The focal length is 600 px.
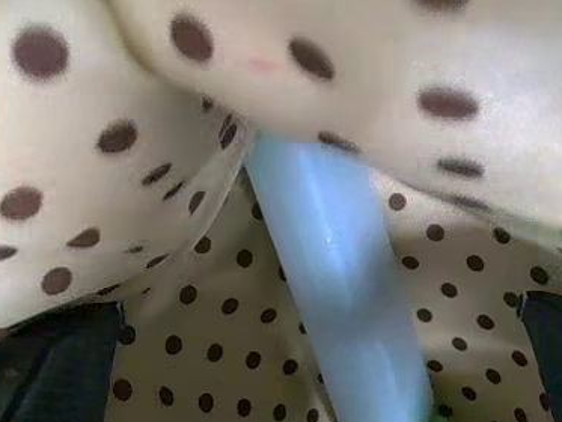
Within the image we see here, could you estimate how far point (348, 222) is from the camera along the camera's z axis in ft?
0.358

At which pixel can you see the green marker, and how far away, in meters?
(351,354), 0.113 meters

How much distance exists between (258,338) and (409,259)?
3.8cm

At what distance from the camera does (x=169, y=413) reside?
0.370ft

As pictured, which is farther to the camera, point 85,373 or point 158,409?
point 158,409

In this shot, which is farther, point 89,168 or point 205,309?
point 205,309

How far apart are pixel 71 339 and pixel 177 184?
2.5 centimetres

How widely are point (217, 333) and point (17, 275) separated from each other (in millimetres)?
59

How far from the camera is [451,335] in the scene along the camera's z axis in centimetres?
13.4

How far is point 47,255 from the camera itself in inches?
2.90

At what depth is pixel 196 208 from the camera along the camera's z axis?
0.312 feet

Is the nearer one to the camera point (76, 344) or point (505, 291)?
point (76, 344)

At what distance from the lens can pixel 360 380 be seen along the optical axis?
0.114 metres

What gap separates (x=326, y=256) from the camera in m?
0.108

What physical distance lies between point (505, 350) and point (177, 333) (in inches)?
2.85

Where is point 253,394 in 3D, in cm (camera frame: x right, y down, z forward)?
(-0.6, 4.0, 12.8)

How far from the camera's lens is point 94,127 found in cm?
6.3

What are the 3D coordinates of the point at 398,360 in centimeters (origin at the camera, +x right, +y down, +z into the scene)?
(2.3, 3.0, 11.5)
